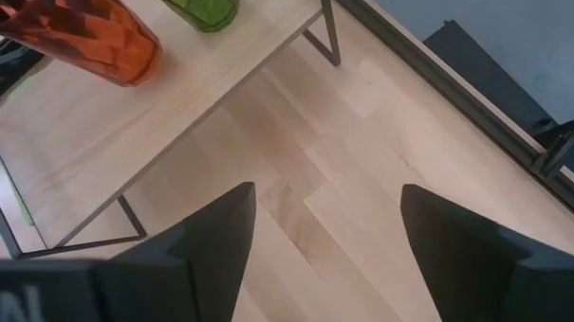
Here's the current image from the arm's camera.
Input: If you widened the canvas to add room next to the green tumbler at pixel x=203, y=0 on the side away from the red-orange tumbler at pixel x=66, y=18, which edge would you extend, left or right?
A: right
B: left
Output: A: right
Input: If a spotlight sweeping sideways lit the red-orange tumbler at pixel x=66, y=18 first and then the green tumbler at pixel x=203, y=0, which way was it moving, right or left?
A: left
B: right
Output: B: right
